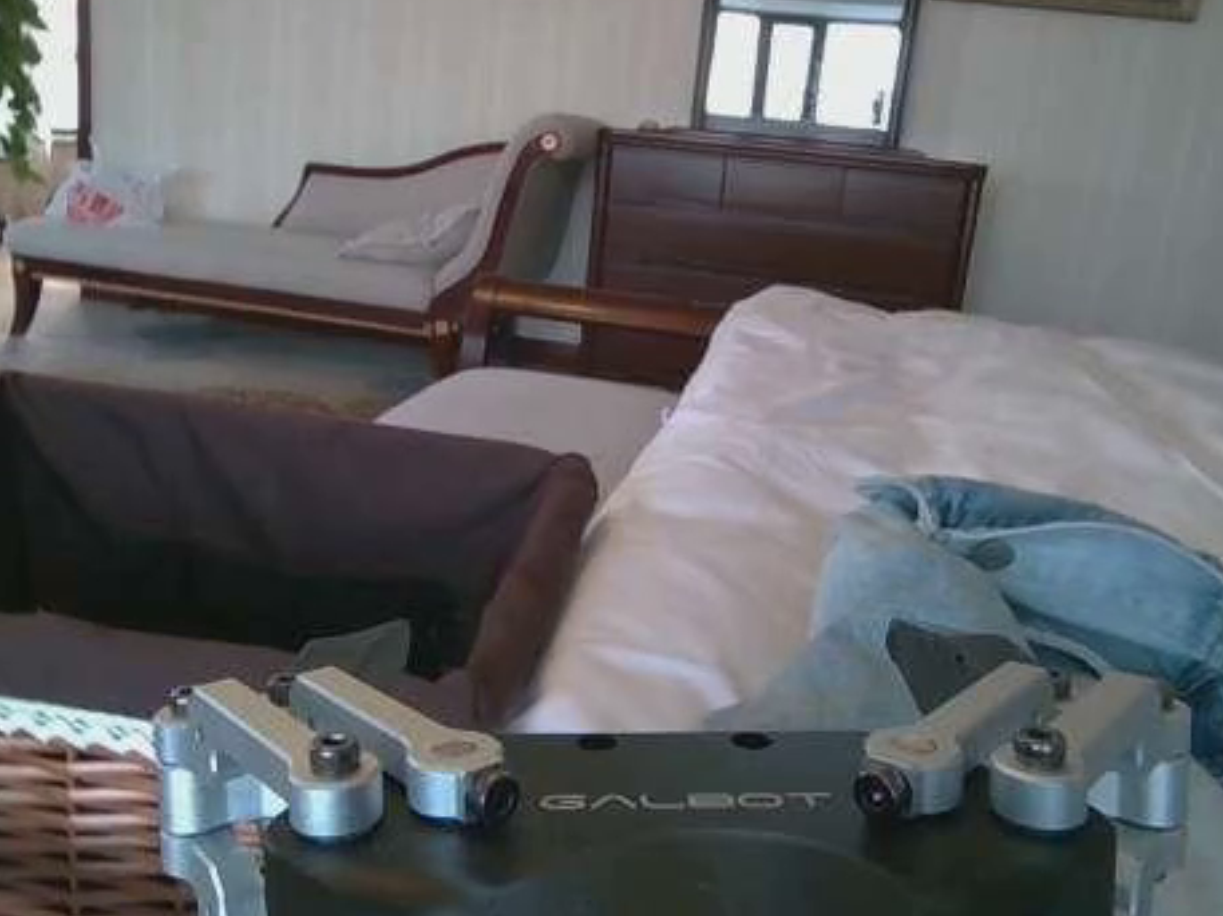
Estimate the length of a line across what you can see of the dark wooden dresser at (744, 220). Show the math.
Actual size ≈ 113.3 cm
Endpoints: (597, 207), (970, 242)
Size in pixels = √((970 - 597)² + (242 - 207)²) = 375 px
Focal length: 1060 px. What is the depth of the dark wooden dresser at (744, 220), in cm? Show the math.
Depth = focal length · actual size / size in pixels = 1060 · 113.3 / 375 = 320.3 cm
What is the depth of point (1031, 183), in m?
3.50
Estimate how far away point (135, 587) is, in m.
0.73
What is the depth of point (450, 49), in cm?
375.0
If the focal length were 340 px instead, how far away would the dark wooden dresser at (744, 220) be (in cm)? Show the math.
Depth = focal length · actual size / size in pixels = 340 · 113.3 / 375 = 102.7 cm
